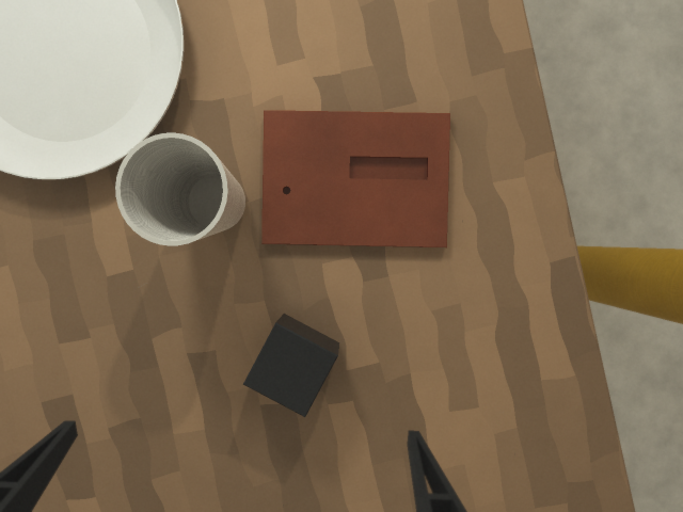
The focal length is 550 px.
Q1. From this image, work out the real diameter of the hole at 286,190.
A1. 6 mm

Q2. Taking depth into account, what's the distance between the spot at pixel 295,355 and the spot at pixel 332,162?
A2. 156 mm

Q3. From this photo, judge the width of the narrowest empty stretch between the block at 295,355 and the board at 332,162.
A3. 57 mm

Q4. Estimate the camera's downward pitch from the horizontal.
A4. 88 degrees

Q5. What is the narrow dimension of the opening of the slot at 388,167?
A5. 18 mm

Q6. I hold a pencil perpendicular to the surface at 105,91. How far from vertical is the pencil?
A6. 0 degrees

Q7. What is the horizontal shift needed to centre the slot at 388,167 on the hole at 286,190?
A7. 84 mm

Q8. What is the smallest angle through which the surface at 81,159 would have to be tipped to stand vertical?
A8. 67 degrees

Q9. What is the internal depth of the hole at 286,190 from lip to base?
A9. 6 mm

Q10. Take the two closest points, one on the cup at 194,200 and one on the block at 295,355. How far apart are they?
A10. 78 mm

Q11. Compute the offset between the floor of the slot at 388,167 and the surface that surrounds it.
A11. 6 mm

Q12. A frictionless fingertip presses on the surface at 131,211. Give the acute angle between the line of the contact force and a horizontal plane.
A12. 7 degrees

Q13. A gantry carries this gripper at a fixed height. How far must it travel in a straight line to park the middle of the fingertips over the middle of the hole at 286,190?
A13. 96 mm

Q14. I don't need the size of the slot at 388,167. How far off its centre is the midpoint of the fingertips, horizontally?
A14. 127 mm

